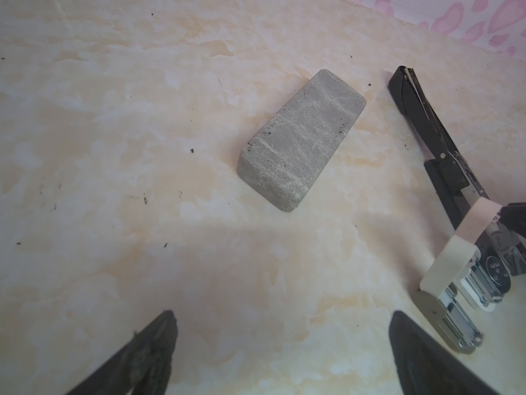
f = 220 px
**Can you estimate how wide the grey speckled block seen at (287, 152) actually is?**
63 mm

